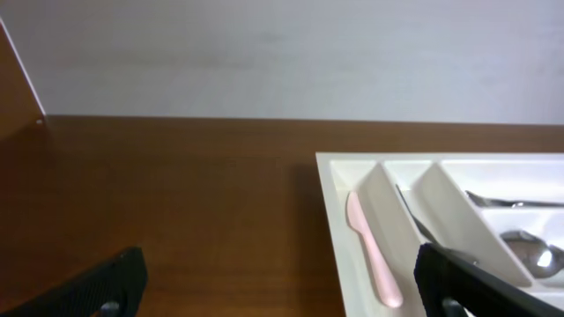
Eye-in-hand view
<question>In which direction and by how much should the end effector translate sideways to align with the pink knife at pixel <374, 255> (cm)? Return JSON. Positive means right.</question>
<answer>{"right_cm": 10.7}</answer>
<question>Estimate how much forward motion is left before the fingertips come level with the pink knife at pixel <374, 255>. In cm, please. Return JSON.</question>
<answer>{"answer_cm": 17.8}</answer>
